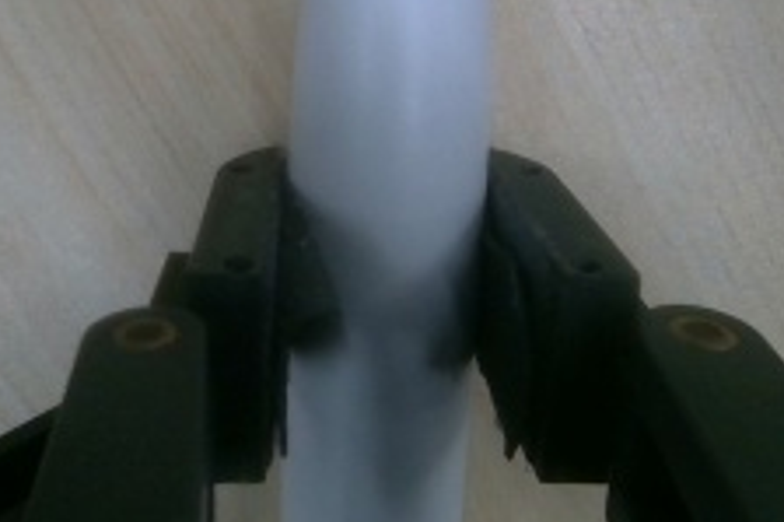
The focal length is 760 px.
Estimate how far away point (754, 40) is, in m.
0.106
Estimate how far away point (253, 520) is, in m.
0.109
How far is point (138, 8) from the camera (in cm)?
10.7
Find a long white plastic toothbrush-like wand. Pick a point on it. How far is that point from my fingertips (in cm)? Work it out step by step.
Where the fingertips would meet: pixel (366, 201), depth ≈ 11.2 cm
Long white plastic toothbrush-like wand: pixel (386, 148), depth ≈ 8.3 cm
Ahead = object depth - fingertip depth = 8.3 - 11.2 = -2.9 cm
Right of the fingertips ≈ 0.0 cm
Down from the fingertips ≈ -0.7 cm
Distance = √(ahead² + right² + down²) = √((-2.9)² + 0.0² + (-0.7)²) = 3.0 cm
